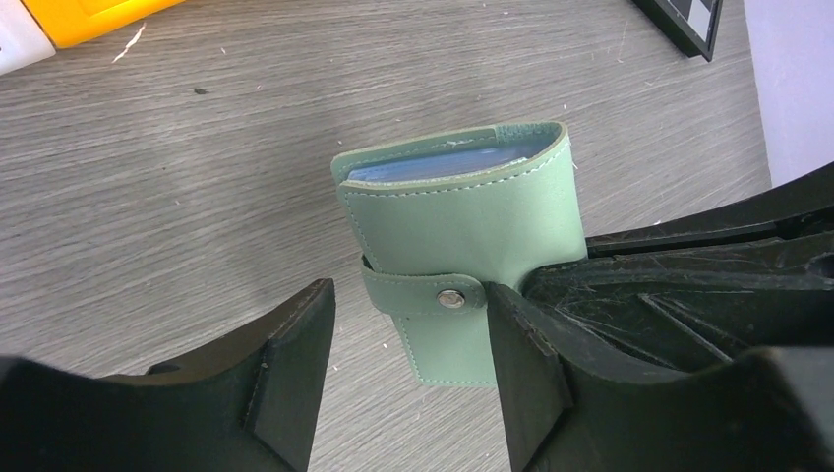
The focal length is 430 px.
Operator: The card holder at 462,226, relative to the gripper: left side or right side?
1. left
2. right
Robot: 2. right
